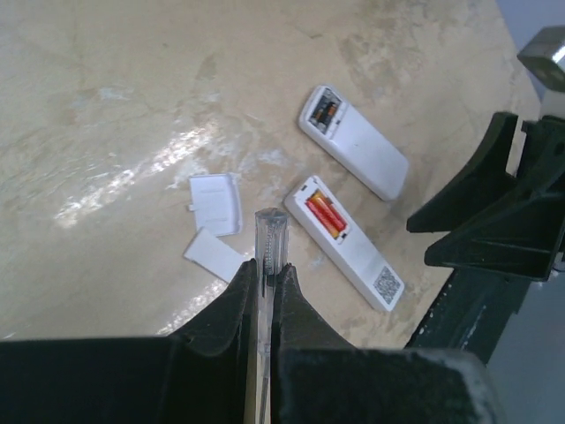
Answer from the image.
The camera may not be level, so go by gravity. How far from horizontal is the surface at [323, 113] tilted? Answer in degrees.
roughly 0 deg
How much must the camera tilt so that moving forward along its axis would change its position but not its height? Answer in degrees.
roughly 59 deg
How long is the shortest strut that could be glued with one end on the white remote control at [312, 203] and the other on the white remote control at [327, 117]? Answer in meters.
roughly 0.036m
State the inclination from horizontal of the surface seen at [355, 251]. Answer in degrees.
roughly 2 deg
